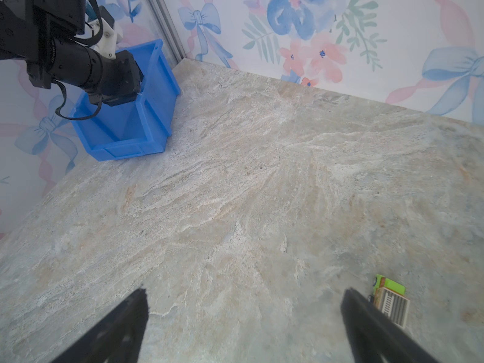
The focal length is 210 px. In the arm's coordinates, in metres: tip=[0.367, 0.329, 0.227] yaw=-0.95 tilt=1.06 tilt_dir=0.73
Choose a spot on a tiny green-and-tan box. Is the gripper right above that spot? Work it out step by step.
Tiny green-and-tan box: pixel (391, 298)
Going straight down, the gripper lands at: (275, 317)
Error right in the picture ≈ 0.131 m
Error up in the picture ≈ 0.012 m
Picture right, in the arm's axes = (cos(yaw), sin(yaw)) = (cos(-0.95), sin(-0.95)) = (0.582, -0.813)
Picture up, in the arm's axes = (-sin(yaw), cos(yaw)) = (0.813, 0.582)
Move = error right × picture right + error up × picture up = 0.131 × (0.582, -0.813) + 0.012 × (0.813, 0.582) = (0.086, -0.100) m
Target = tip + move = (0.367, 0.329) + (0.086, -0.100) = (0.453, 0.229) m
Distance to move = √(0.086² + (-0.100)²) = 0.132 m
Lined up (within 0.02 m)? 0.132 ≥ 0.02, so no
